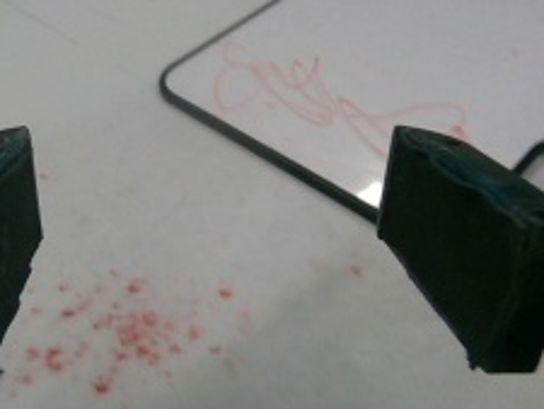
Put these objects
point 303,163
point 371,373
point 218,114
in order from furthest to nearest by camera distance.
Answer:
point 218,114
point 303,163
point 371,373

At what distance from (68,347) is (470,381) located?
123mm

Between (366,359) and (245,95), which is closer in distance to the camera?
(366,359)

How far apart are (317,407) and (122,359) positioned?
0.062 m

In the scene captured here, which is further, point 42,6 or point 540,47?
point 42,6

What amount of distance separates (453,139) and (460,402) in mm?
86

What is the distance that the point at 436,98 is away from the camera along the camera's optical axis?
24.0 cm

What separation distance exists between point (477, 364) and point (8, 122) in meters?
0.233

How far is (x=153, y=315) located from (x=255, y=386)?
4.1cm

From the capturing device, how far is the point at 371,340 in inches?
6.68

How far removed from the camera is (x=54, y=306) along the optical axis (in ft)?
0.576

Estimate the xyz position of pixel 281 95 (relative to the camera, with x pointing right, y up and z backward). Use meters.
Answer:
(0.004, 0.050, -0.245)

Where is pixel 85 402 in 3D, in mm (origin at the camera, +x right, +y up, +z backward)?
(-57, -61, -154)

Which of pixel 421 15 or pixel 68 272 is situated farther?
pixel 421 15

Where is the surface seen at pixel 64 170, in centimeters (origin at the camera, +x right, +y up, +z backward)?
(-9.2, 1.5, -22.1)

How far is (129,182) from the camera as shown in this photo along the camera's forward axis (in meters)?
0.215

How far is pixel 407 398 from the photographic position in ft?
0.520

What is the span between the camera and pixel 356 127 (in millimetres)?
229

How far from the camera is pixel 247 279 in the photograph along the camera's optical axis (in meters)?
0.184

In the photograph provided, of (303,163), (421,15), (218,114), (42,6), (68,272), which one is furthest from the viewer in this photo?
(42,6)

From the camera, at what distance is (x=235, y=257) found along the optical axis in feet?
0.622

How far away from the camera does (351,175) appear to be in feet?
0.691

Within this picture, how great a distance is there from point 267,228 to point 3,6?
260mm
